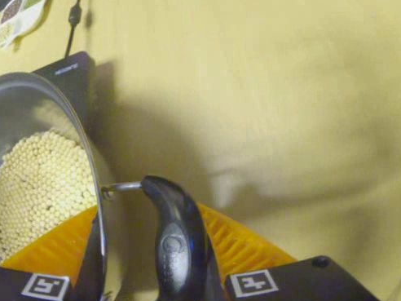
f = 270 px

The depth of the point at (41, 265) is 8.0 centimeters.
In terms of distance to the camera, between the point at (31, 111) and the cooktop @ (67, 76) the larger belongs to the cooktop @ (67, 76).
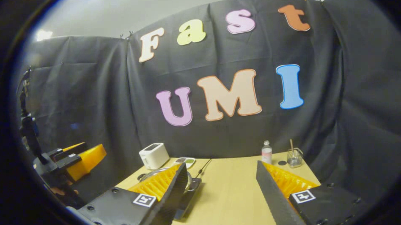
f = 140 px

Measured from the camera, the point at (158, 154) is 91.3 centimeters away.
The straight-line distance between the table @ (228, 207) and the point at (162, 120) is 78.4 centimeters.
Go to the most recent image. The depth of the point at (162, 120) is 99.6 centimeters.
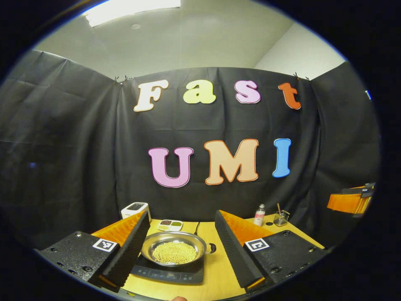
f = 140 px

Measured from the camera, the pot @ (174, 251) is 41.7 centimeters away.
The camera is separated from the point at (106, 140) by 80.0 centimeters.
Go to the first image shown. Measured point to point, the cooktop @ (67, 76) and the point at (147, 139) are 12.3 centimeters apart.
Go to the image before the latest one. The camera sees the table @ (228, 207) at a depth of 44.5 centimeters.
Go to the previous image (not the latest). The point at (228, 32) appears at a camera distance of 73.5 centimeters.
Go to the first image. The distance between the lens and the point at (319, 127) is 23.9 centimeters.
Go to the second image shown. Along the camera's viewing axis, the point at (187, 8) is 76.5 centimeters out.
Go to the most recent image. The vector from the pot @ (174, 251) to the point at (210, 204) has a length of 43.1 centimeters.
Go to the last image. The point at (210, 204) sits 79.9 centimeters from the camera.
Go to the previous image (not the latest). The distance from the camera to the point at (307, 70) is 62.1 centimeters.
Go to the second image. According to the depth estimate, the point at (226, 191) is 56.5 centimeters from the camera.
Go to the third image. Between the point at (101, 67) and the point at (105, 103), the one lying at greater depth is the point at (101, 67).
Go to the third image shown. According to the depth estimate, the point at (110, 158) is 82.1 centimeters from the camera.
